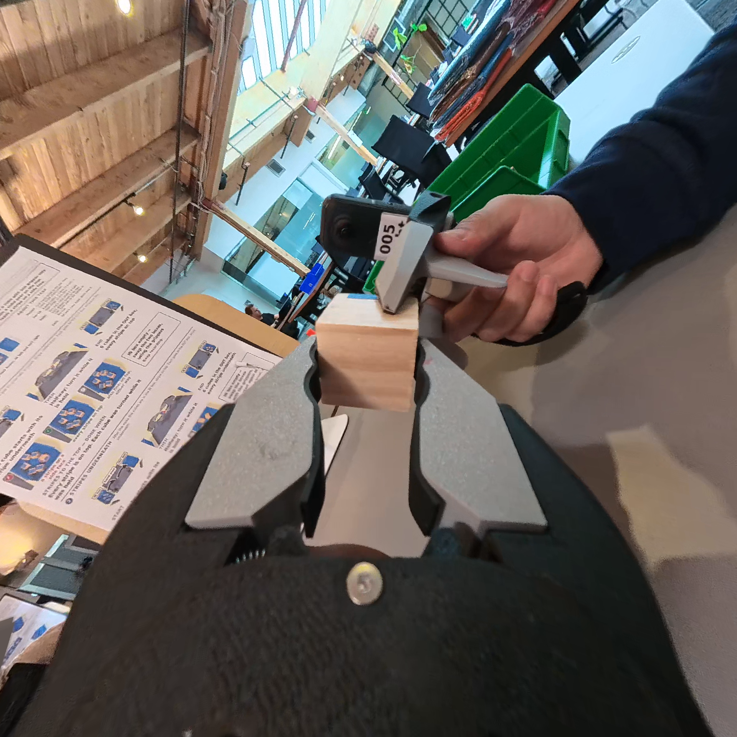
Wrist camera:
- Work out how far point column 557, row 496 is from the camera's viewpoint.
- approximately 6.7 cm
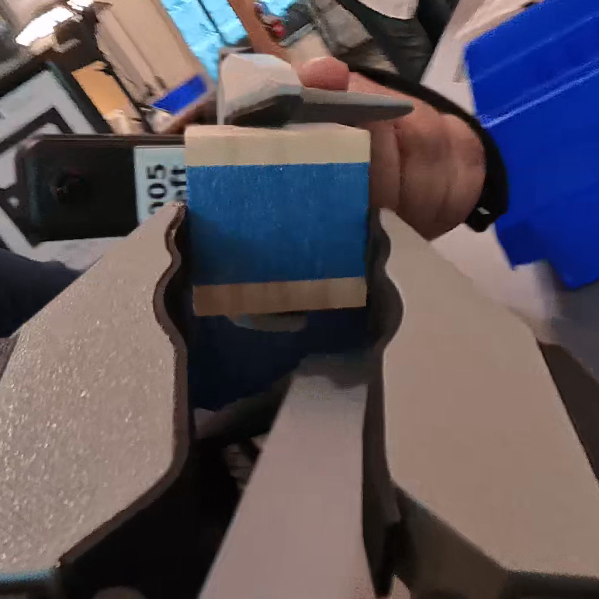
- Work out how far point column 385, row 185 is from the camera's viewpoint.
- approximately 22.3 cm
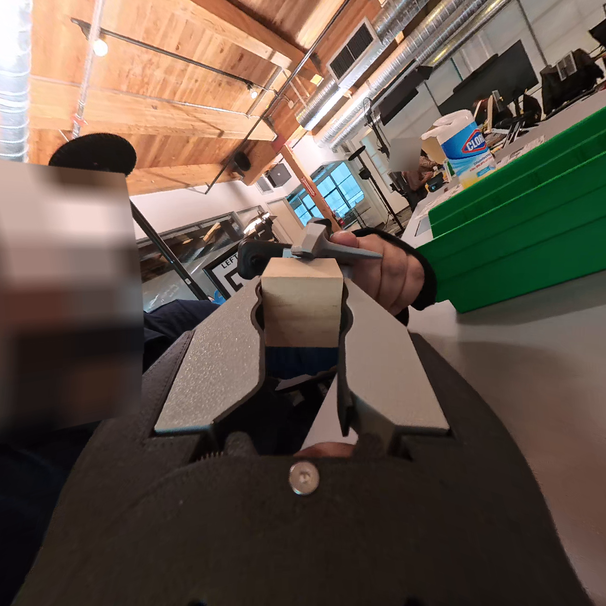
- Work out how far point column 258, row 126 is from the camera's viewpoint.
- approximately 449.0 cm
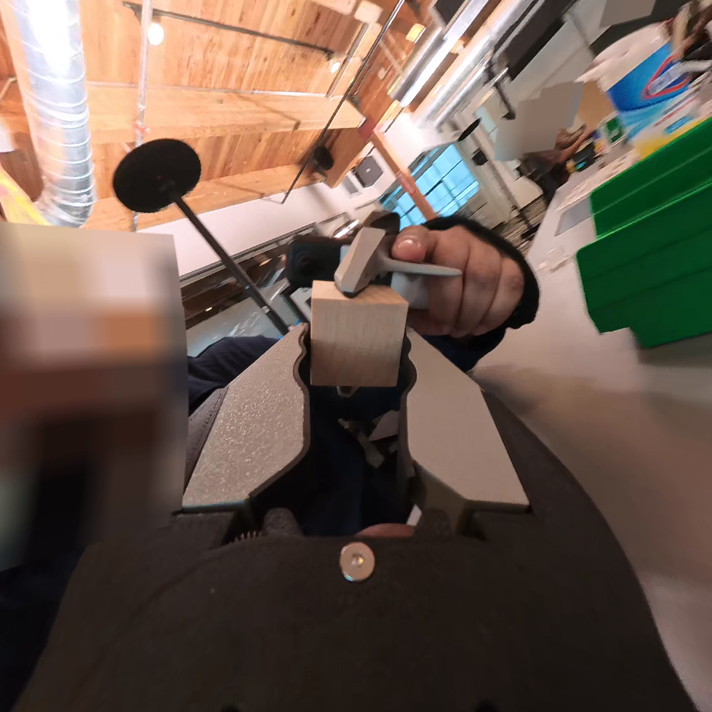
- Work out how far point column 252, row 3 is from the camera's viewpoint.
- approximately 254.1 cm
